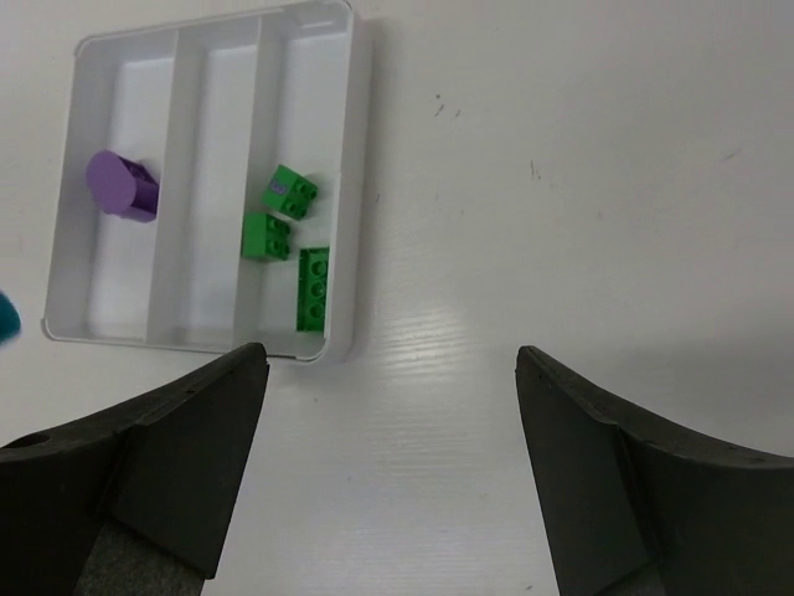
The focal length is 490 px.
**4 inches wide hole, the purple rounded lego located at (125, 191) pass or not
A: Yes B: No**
A

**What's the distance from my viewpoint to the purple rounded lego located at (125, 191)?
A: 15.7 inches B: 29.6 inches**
A

